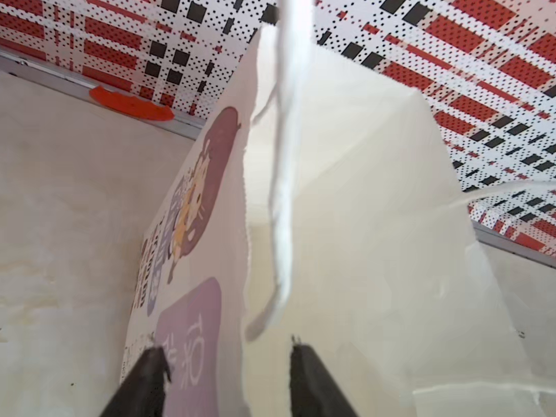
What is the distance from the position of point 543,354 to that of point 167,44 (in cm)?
70.6

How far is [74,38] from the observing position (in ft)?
1.261

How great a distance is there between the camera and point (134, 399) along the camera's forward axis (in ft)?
0.239

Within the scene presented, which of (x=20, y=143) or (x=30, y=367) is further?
(x=20, y=143)

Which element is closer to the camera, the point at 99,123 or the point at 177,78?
the point at 99,123

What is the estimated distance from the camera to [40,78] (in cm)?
38.8

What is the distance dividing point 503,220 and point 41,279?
785mm

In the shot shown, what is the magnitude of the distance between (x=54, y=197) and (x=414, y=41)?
0.437 m

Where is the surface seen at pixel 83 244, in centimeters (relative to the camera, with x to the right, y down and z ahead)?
(-20.1, 3.5, 33.3)

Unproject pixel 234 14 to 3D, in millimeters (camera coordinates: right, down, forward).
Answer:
(-50, -208, 372)

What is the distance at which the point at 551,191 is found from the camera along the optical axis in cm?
67.1

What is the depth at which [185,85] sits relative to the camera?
0.460m

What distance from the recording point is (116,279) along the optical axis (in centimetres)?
33.8

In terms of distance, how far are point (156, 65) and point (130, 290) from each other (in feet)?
0.889

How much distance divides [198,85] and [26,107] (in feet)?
0.712

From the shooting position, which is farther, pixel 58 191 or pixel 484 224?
pixel 484 224

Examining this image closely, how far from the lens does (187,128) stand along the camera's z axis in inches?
18.83

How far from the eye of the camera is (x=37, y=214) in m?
0.320

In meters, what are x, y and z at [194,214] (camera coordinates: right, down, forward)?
(-0.038, 0.002, 0.151)

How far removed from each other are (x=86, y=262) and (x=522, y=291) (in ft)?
2.283

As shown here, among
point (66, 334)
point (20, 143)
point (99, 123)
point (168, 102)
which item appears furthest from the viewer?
point (168, 102)

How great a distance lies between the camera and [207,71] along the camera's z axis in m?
0.442

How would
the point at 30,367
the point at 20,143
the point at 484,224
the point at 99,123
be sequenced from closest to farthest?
the point at 30,367 < the point at 20,143 < the point at 99,123 < the point at 484,224
